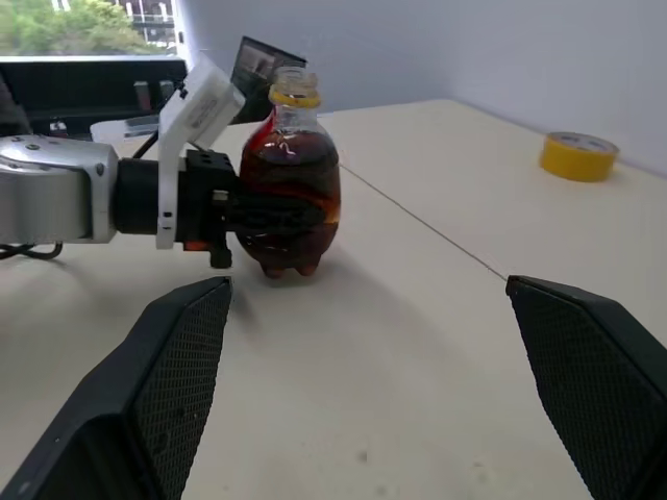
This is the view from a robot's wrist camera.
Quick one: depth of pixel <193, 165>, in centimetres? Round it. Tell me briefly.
From where the picture was taken, pixel <193, 165> is about 25 centimetres away.

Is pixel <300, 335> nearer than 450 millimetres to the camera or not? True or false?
true

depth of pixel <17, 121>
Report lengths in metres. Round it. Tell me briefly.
In camera coordinates, pixel <17, 121> has a depth of 1.11 metres.

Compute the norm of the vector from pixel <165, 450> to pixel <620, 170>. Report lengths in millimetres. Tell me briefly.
A straight line from pixel <165, 450> to pixel <620, 170> would be 672 millimetres long.

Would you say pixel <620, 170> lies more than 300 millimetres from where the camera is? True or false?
true

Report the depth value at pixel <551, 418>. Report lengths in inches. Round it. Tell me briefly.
Measured from the camera, pixel <551, 418> is 3 inches away.

